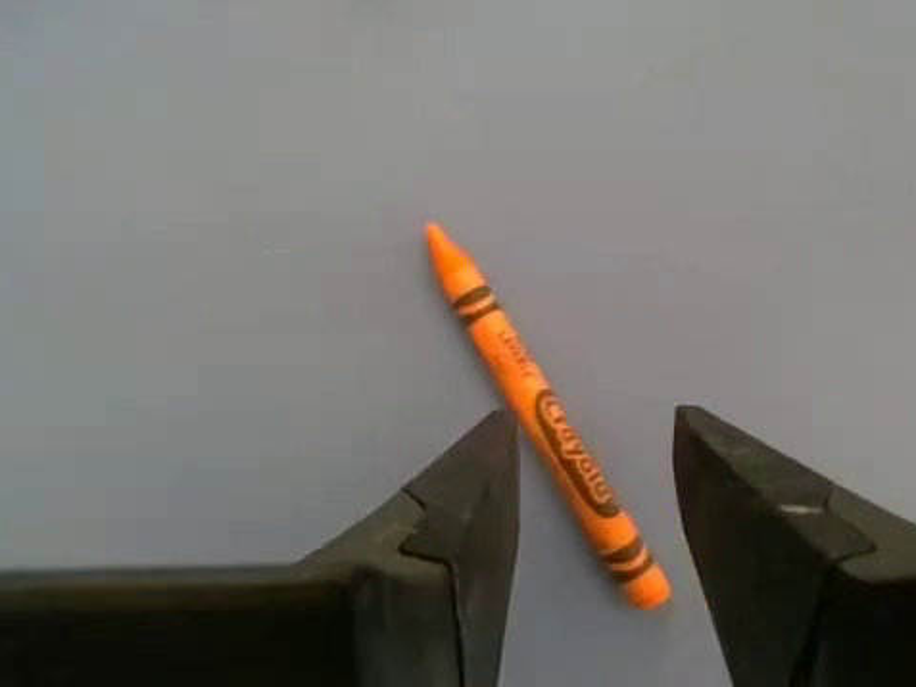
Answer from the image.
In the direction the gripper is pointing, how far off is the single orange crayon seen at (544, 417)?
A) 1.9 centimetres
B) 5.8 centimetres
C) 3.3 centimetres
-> A
